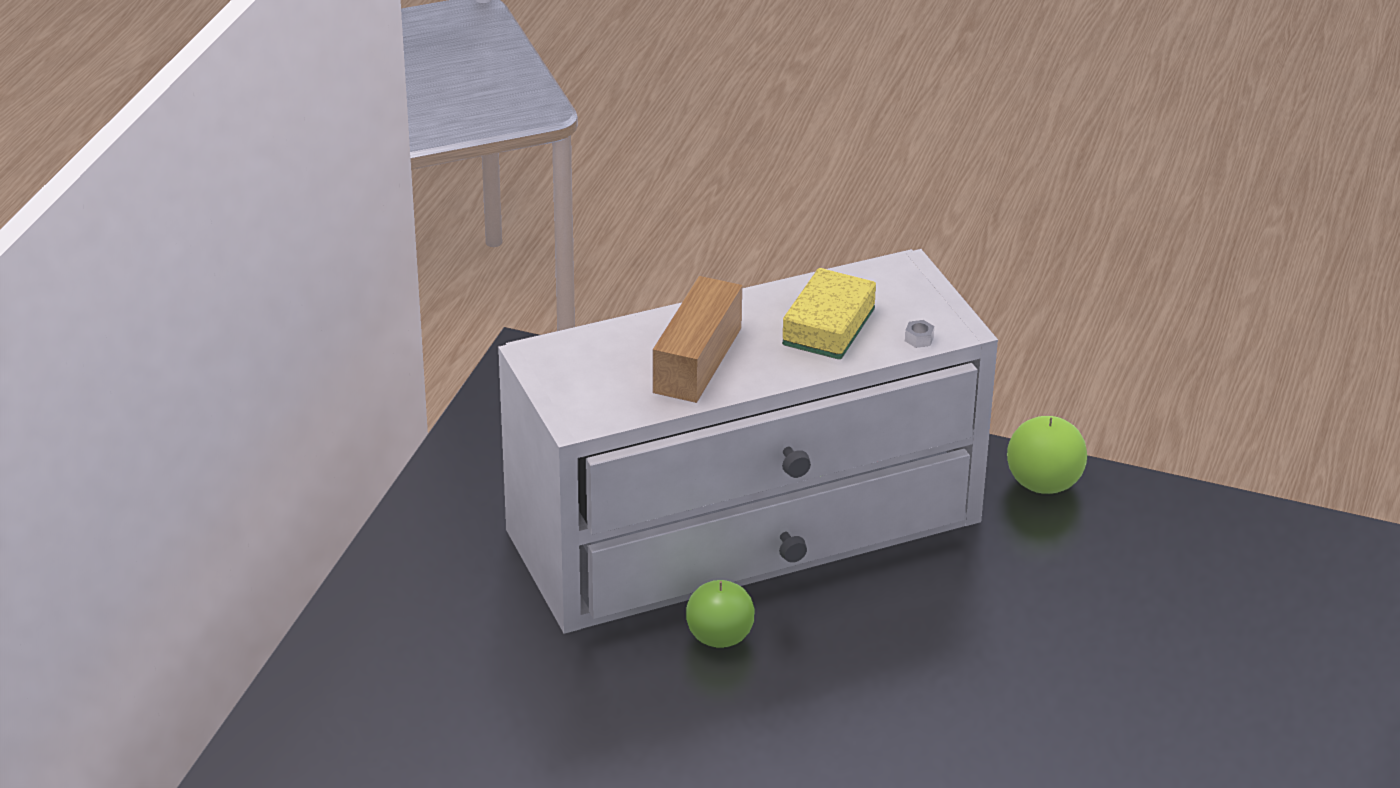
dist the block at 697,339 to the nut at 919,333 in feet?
approx 0.7 ft

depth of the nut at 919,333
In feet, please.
The camera is 8.8 ft from the nut at 919,333.

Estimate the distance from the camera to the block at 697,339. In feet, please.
Estimated at 8.5 ft.

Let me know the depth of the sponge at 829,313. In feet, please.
I'd say 8.8 ft.

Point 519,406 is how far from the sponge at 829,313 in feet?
Around 1.0 ft.

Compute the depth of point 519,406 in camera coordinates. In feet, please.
Point 519,406 sits about 8.7 ft away.

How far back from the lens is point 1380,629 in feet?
Roughly 8.9 ft.

